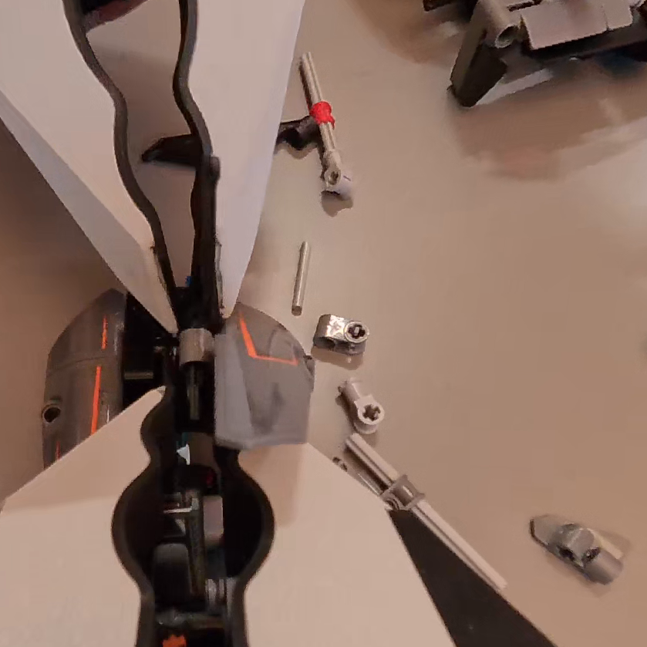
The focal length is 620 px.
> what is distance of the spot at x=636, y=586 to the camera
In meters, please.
0.173 m
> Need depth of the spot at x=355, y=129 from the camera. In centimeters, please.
24.1 cm
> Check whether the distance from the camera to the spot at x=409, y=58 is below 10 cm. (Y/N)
N
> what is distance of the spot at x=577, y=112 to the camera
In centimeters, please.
25.5 cm
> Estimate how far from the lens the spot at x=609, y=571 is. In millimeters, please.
167 mm
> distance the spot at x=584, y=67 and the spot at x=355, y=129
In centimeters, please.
8.4 cm
